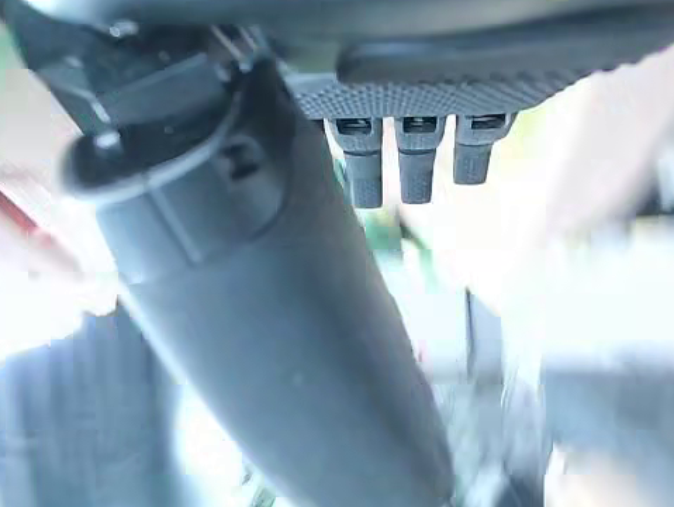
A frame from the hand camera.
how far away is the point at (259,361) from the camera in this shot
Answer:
0.064 m.
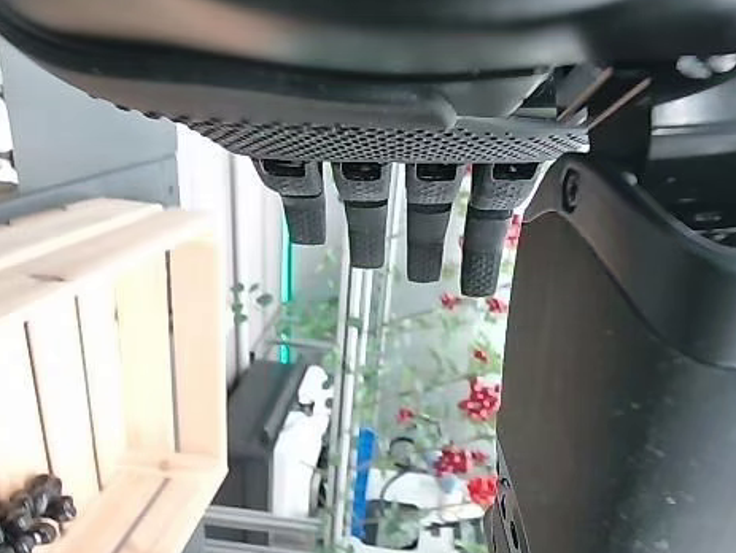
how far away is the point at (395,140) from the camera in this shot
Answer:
0.083 m.
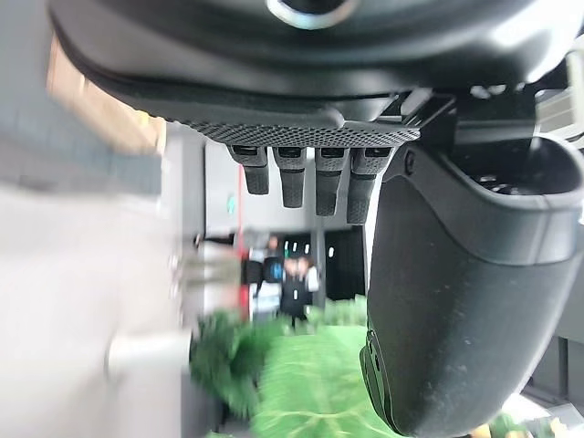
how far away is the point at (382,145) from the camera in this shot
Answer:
0.090 m.
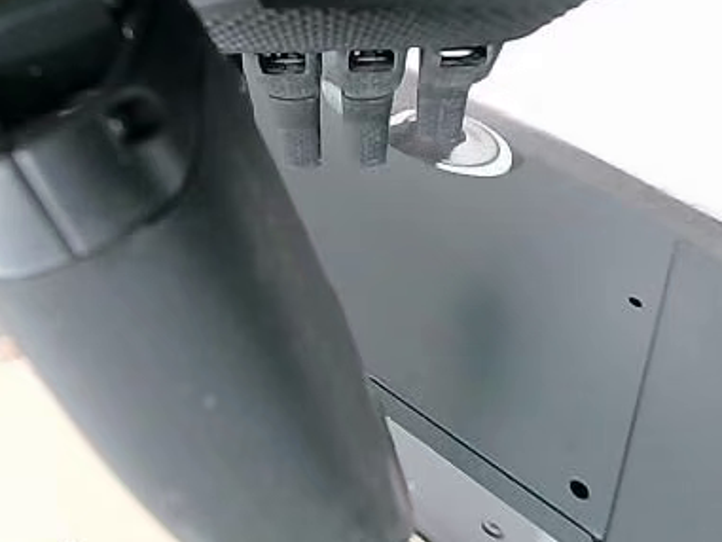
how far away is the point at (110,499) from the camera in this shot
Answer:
0.356 m.
